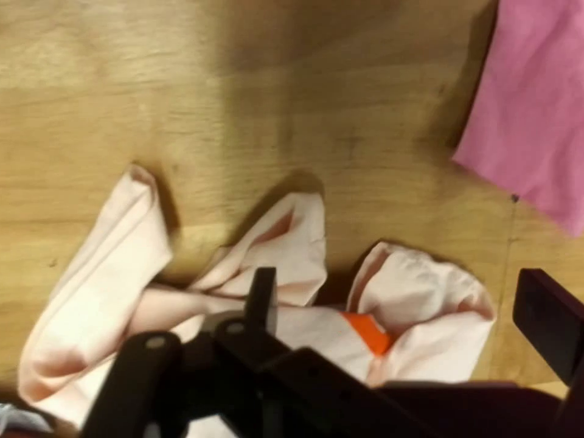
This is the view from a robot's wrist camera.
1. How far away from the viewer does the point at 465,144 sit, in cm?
Estimated at 23.0 cm.
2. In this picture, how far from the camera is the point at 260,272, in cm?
15.0 cm.
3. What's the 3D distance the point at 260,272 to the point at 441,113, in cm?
They're about 14.3 cm apart.
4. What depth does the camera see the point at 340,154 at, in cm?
Looks like 23.7 cm.
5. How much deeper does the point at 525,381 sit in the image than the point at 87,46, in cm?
About 11.3 cm.
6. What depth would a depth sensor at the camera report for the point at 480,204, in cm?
Roughly 25.6 cm from the viewpoint.
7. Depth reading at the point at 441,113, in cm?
It's 23.2 cm away.
